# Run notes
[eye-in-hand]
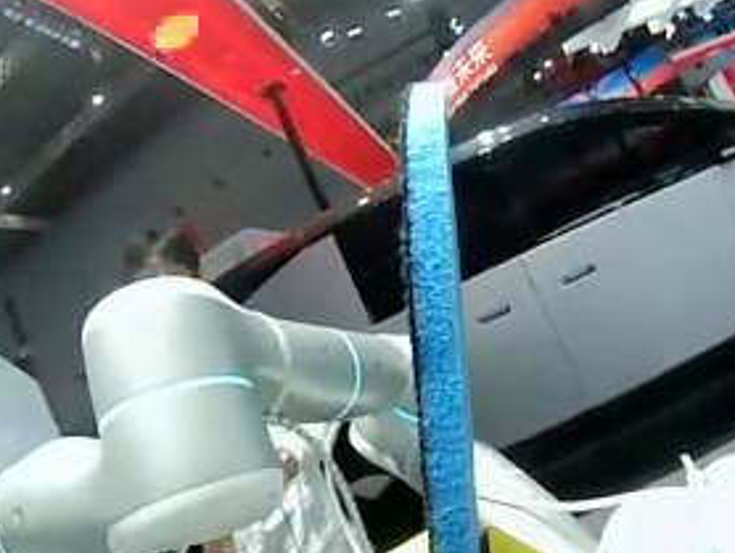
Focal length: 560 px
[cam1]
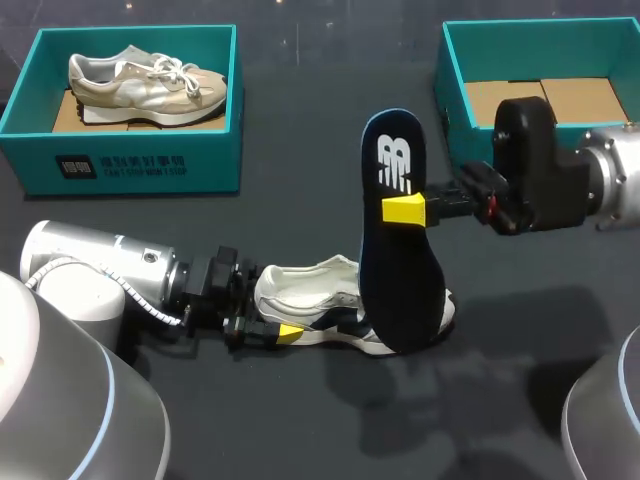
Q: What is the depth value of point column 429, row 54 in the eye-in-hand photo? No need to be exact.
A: 23 ft
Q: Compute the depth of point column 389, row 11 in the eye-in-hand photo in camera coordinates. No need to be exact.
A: 22 ft
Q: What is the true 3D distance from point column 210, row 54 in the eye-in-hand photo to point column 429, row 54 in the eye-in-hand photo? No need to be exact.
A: 9 ft
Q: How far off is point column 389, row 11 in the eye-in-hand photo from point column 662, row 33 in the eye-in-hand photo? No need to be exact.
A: 12 ft
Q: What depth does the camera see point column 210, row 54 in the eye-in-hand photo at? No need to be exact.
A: 19 ft
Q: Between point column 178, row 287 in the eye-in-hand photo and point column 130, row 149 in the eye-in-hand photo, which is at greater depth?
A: Point column 130, row 149 in the eye-in-hand photo
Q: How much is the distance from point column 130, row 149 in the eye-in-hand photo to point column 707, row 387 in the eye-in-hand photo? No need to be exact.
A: 23 ft
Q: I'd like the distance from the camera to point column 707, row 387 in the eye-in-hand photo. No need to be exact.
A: 8 ft
